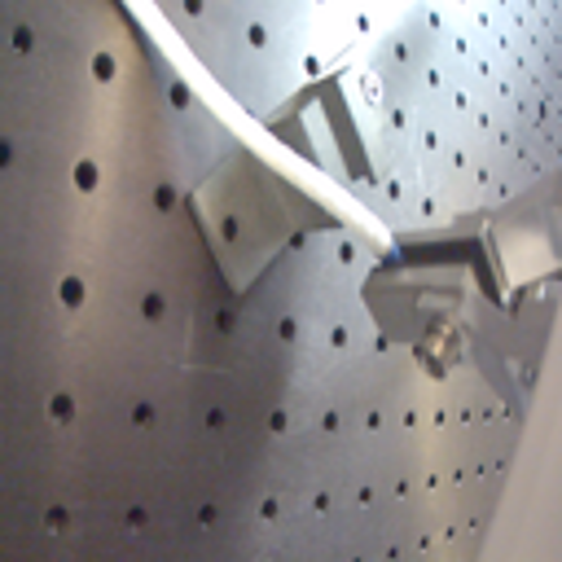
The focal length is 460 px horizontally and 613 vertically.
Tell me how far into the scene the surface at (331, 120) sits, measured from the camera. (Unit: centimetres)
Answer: 14.5 centimeters.
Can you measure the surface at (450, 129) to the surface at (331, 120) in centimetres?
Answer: 10.1 centimeters.
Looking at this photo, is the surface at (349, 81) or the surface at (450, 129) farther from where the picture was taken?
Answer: The surface at (450, 129).
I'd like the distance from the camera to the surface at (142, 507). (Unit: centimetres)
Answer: 12.8 centimeters.
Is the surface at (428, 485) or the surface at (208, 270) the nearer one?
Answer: The surface at (208, 270).
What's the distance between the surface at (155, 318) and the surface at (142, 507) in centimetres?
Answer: 4.3 centimeters.
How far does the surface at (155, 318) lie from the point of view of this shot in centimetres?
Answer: 13.2 centimeters.
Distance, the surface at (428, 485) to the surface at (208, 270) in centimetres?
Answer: 14.1 centimeters.
